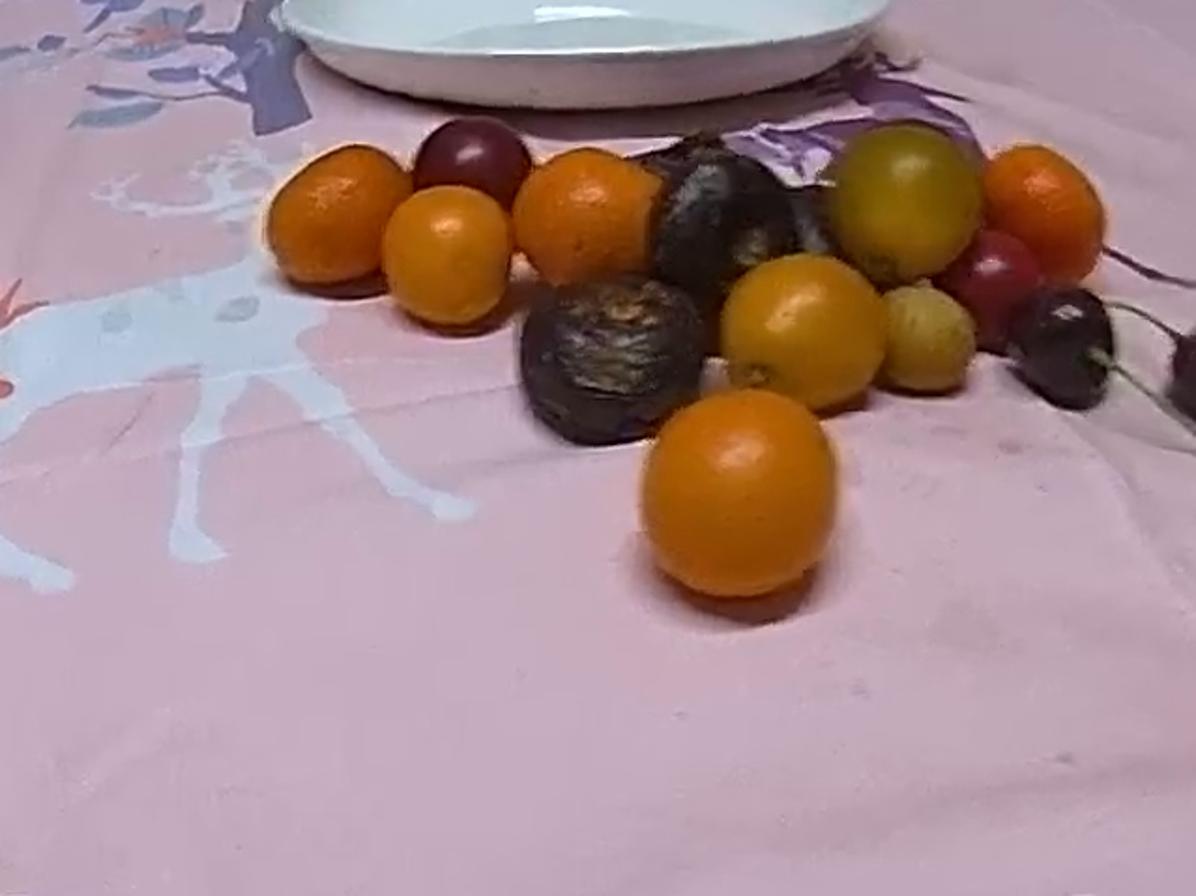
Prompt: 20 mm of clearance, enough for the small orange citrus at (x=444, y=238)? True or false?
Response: false

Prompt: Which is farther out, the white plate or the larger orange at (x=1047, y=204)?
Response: the white plate

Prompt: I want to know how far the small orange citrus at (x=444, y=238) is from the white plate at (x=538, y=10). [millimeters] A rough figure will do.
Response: 278 mm

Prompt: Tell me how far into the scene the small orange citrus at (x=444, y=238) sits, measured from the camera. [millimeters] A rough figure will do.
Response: 278 mm

